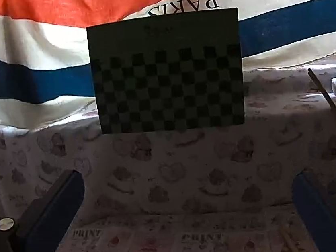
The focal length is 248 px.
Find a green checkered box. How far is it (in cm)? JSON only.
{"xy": [167, 69], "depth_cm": 26.9}
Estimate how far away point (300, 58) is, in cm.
39.1
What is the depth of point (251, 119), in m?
0.303
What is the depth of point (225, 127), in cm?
30.5
